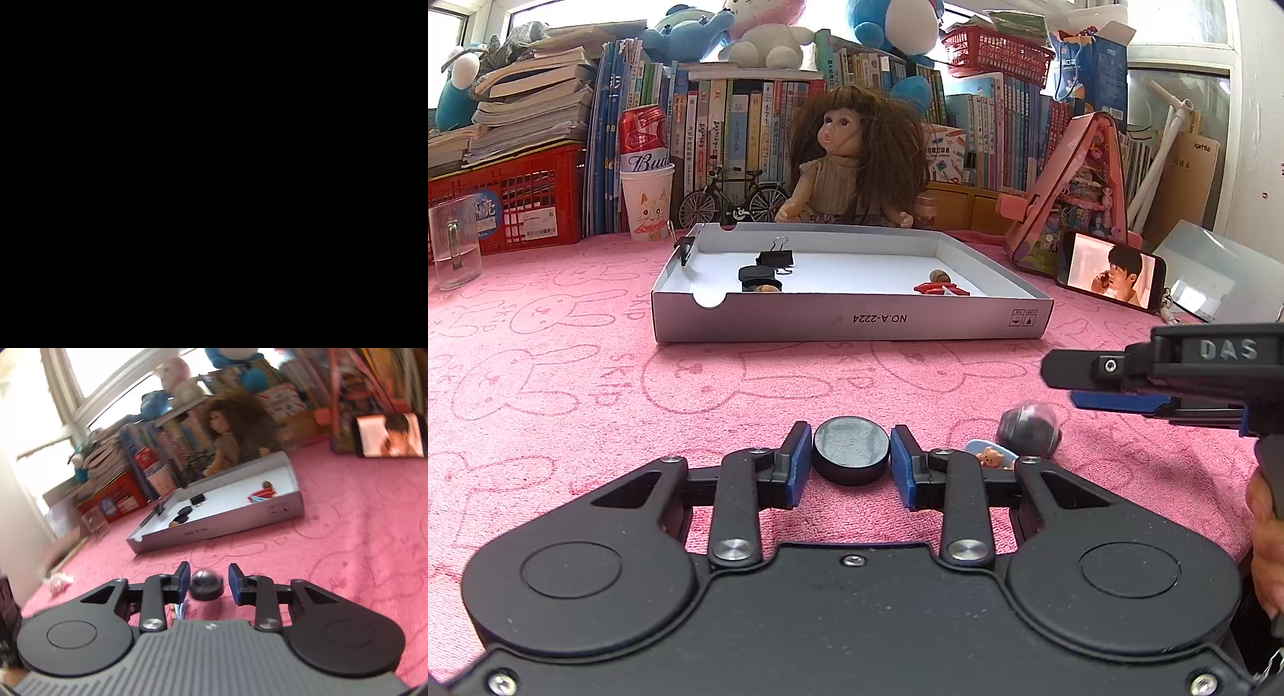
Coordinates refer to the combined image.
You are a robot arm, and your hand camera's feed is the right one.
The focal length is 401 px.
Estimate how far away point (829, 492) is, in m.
0.152
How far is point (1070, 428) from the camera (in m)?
0.207
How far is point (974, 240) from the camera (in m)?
0.639
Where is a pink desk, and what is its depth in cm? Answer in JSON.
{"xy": [588, 375], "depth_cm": 19.8}
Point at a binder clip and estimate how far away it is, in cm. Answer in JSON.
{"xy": [776, 259], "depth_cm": 38.5}
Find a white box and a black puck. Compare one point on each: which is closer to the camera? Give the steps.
White box: at (850, 319), depth ~ 26.0 cm
Black puck: at (850, 449), depth ~ 15.6 cm
Depths: 15.6 < 26.0
Closer: black puck
